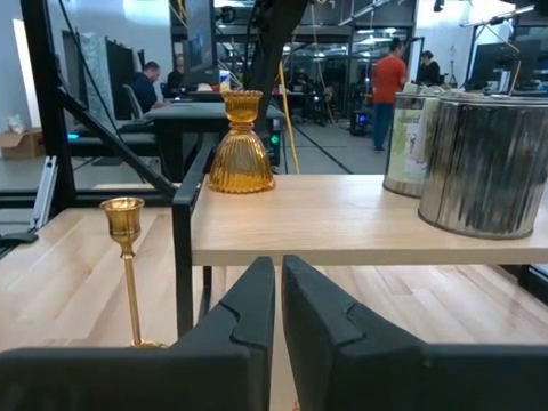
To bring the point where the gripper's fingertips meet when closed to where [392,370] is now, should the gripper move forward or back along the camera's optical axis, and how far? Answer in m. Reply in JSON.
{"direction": "back", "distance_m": 0.065}

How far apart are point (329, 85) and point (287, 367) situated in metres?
4.101

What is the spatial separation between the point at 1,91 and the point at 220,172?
13.801 ft

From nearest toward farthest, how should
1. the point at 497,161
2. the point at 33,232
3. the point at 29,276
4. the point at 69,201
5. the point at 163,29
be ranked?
1. the point at 497,161
2. the point at 29,276
3. the point at 33,232
4. the point at 69,201
5. the point at 163,29

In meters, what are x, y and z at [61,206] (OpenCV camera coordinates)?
(-0.434, 0.001, 0.719)

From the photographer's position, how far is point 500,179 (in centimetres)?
25.6

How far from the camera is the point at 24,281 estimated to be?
0.462m

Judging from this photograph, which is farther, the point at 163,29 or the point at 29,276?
the point at 163,29

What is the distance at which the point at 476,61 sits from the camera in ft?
11.930

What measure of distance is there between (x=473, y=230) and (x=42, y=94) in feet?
2.324

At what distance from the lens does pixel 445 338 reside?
0.399m

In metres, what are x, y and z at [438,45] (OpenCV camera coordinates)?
(1.625, -1.588, 3.790)

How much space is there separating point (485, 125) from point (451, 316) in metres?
0.267

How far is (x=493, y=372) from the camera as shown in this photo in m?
0.036

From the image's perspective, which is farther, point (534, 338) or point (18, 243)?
point (18, 243)

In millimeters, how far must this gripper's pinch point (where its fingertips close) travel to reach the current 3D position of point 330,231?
166

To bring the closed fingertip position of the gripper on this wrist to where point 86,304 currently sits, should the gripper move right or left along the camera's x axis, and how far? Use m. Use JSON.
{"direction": "left", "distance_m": 0.223}

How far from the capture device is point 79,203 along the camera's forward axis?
73.9cm

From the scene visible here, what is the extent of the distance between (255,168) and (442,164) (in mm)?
161

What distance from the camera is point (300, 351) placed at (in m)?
0.081

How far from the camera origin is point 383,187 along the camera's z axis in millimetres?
382

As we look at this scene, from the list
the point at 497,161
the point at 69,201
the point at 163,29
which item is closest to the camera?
the point at 497,161

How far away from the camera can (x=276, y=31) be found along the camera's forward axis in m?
0.612

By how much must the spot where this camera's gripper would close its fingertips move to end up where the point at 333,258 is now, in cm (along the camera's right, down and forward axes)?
(3.7, 1.5, 13.4)

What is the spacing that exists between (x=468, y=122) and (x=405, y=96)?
0.099 meters

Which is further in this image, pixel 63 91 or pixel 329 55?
pixel 329 55

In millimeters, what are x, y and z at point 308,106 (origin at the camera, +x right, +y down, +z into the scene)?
(382, -1108, 4208)
